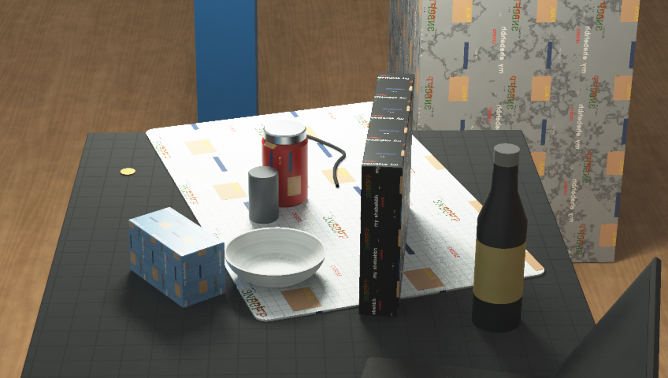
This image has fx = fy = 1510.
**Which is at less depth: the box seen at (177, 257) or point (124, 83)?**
The box seen at (177, 257).

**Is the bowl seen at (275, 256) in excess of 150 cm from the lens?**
Yes.

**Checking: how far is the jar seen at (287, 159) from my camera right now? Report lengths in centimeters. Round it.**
209 cm.

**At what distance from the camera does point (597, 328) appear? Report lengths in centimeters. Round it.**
167 cm.

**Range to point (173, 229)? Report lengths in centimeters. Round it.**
191 cm.

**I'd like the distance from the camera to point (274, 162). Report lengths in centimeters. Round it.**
210 cm.

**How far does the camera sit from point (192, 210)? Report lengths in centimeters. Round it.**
212 cm.

